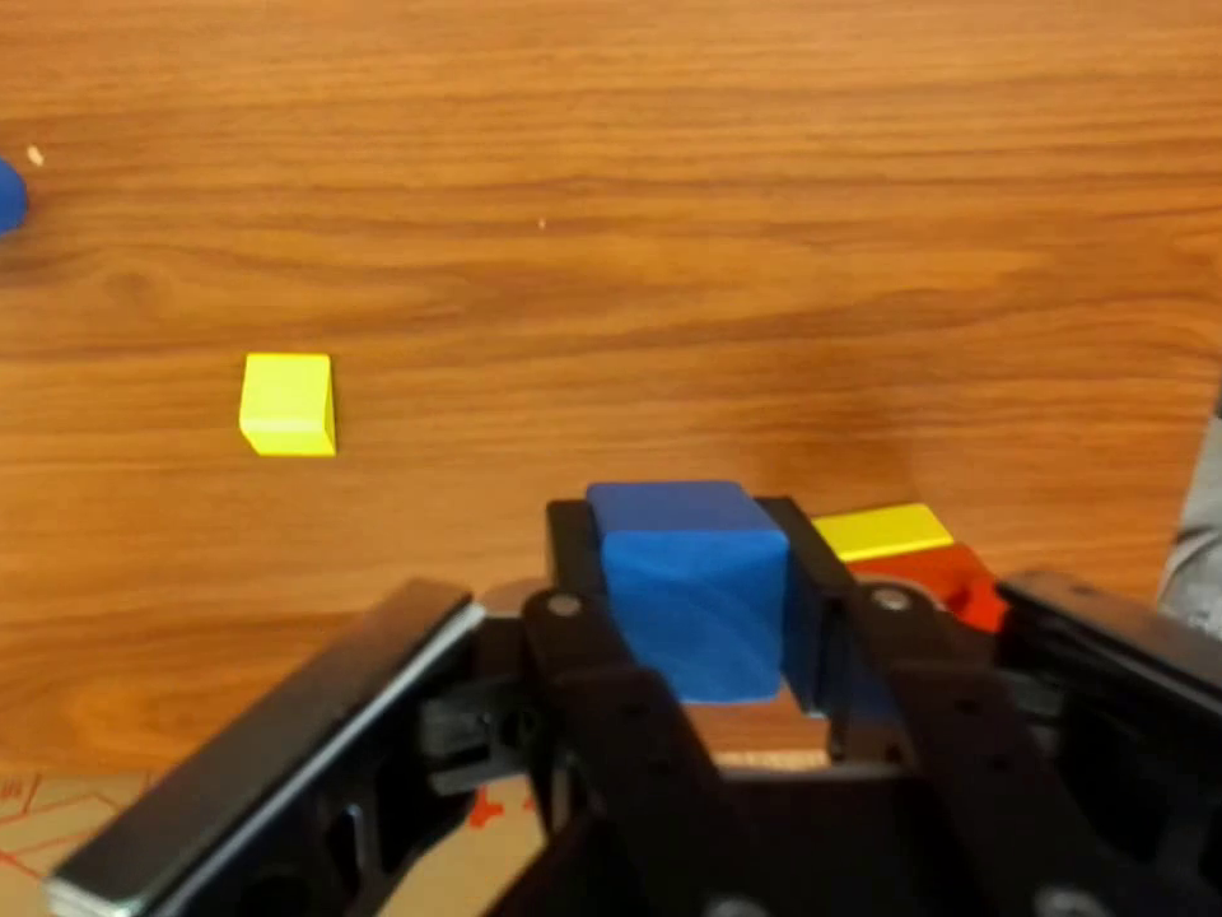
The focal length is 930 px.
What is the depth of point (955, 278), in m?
0.32
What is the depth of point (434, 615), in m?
0.13
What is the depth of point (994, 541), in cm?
36.9
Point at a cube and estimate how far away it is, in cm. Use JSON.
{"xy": [691, 611], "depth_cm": 15.4}
